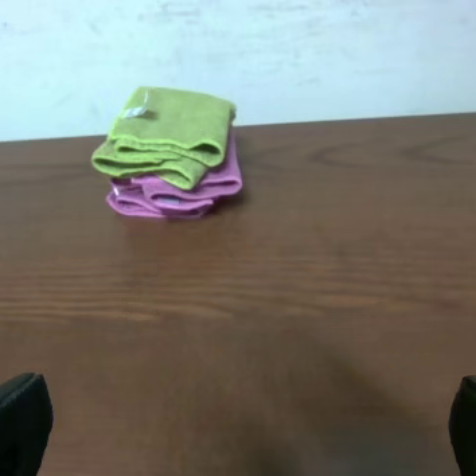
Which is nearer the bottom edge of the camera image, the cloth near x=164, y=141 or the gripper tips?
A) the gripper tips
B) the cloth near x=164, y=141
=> A
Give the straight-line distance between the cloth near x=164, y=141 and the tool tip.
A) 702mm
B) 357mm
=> B
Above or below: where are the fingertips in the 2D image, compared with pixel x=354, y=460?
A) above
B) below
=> A
